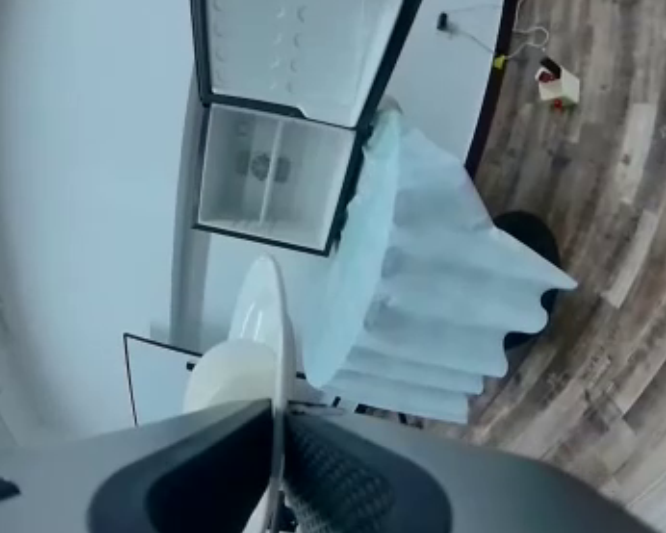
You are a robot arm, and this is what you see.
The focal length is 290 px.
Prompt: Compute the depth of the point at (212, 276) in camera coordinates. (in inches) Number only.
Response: 61.6

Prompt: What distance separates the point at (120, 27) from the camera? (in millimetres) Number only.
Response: 860

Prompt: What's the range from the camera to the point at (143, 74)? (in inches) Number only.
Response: 38.3

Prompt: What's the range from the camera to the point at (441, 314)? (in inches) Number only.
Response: 23.2

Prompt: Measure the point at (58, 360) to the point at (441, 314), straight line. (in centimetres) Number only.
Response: 271.1

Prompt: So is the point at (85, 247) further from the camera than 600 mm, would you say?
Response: yes

